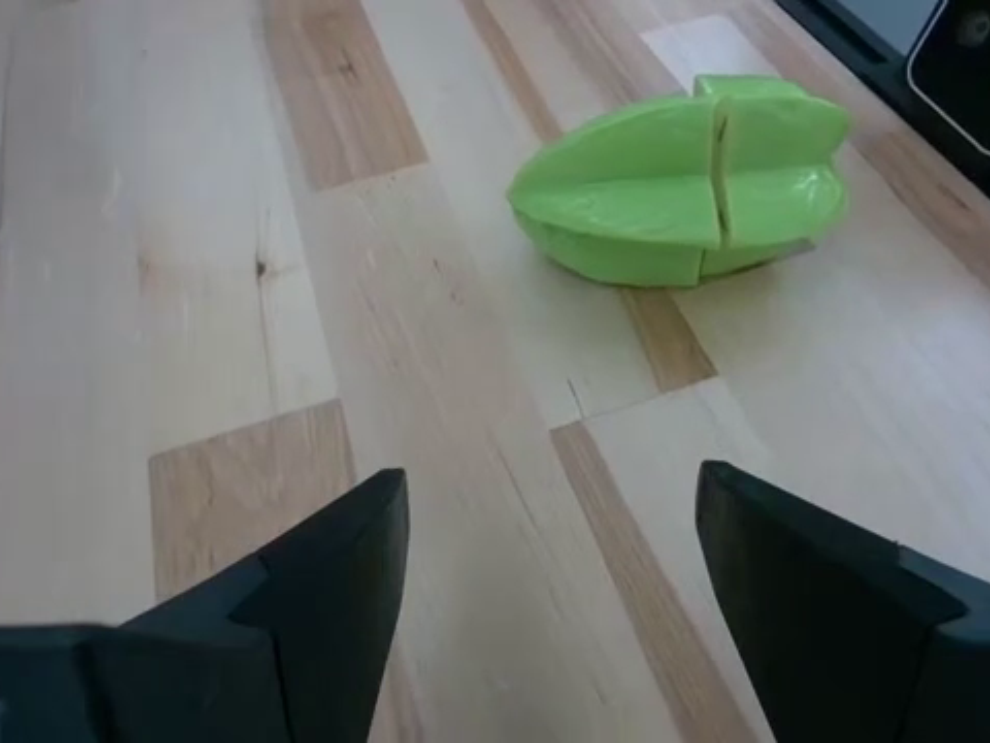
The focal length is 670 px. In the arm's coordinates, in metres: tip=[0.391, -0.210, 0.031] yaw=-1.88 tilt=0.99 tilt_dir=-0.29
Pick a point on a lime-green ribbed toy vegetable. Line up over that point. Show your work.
Lime-green ribbed toy vegetable: at (679, 192)
Going straight down, the gripper lands at: (542, 578)
Error right in the image ≈ 0.034 m
Error up in the image ≈ 0.076 m
Image right, in the arm's axes = (cos(yaw), sin(yaw)) = (cos(-1.88), sin(-1.88)) = (-0.304, -0.953)
Image up, in the arm's axes = (-sin(yaw), cos(yaw)) = (0.953, -0.304)
Move = error right × image right + error up × image up = 0.034 × (-0.304, -0.953) + 0.076 × (0.953, -0.304) = (0.062, -0.056) m
New position = tip + move = (0.391, -0.210) + (0.062, -0.056) = (0.453, -0.266) m
Length of the move = √(0.062² + (-0.056)²) = 0.084 m
Lined up to begin with (within 0.02 m)? 0.084 ≥ 0.02, so no
